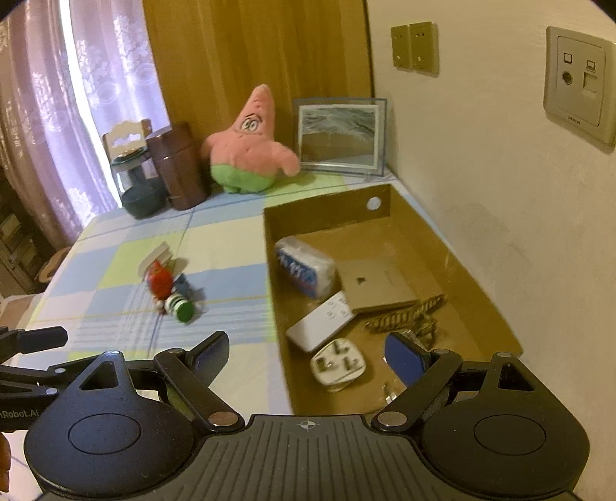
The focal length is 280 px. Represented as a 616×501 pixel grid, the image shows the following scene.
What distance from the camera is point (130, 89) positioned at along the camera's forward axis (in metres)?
1.09

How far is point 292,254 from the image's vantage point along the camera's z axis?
1.163 feet

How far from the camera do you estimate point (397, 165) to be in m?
0.59

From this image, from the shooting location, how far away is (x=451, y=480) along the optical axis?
0.120ft

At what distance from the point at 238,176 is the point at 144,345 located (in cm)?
38.3

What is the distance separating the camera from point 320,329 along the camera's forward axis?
1.022 ft

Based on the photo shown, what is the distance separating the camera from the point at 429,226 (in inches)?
13.85

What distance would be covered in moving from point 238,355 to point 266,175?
0.39m

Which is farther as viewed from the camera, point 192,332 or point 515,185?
point 192,332

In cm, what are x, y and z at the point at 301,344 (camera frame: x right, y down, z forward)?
(-0.6, 8.2, 29.8)

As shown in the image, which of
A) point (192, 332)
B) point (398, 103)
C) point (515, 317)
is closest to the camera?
point (515, 317)

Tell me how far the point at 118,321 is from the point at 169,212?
0.33 meters

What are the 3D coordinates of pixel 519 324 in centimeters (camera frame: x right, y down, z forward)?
(25.1, 6.8, 26.9)

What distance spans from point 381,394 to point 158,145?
2.031ft

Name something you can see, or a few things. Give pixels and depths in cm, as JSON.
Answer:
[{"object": "white plug", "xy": [338, 365], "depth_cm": 27.5}, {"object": "roll", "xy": [180, 305], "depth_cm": 35.7}, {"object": "white adapter", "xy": [322, 326], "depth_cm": 31.5}]

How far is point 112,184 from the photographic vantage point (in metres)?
1.39

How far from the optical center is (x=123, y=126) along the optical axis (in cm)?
105.0

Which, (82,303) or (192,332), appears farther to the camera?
(82,303)
